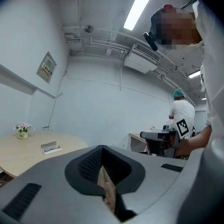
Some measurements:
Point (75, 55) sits 5 ft from the camera.
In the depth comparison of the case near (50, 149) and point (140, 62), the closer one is the case near (50, 149).
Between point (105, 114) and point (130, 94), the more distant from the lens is point (130, 94).
